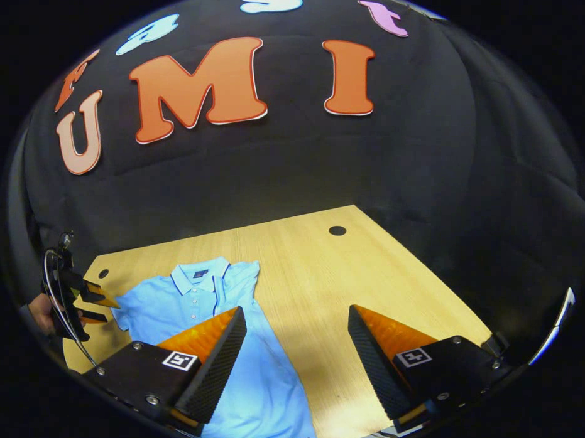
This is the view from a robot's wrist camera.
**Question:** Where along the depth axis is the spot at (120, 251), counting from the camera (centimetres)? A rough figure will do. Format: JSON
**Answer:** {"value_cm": 55}

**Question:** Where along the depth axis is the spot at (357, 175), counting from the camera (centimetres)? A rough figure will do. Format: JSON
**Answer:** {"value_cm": 60}

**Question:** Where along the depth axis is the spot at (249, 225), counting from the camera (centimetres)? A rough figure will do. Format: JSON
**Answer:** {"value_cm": 64}

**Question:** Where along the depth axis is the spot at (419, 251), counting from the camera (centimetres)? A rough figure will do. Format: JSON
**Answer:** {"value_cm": 68}

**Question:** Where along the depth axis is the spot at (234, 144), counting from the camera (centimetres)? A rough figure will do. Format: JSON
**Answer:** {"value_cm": 46}

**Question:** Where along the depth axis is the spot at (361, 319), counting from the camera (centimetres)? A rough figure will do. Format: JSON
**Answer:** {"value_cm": 11}

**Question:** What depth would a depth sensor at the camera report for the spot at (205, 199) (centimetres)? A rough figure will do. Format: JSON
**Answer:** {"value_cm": 54}

